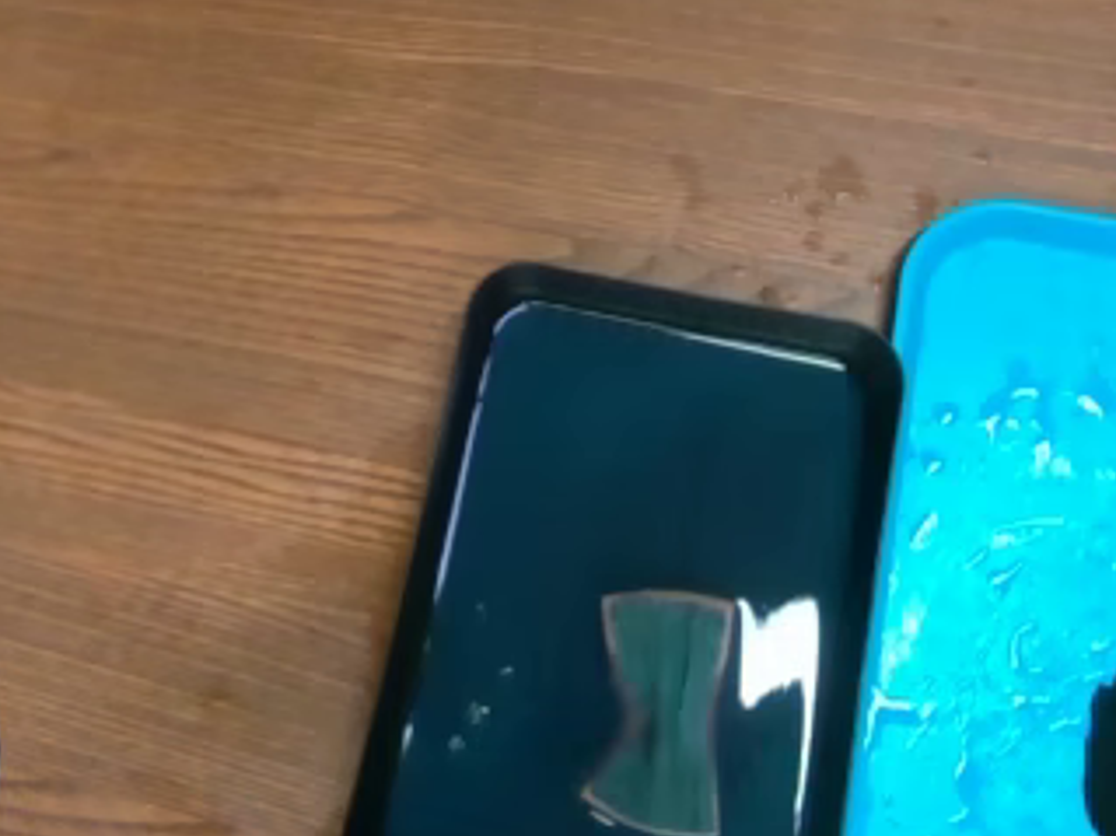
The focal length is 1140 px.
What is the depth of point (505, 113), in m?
0.561
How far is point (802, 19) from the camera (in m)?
0.566
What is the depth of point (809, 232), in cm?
53.3
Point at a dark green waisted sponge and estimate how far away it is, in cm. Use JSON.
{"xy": [666, 631], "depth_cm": 46.1}
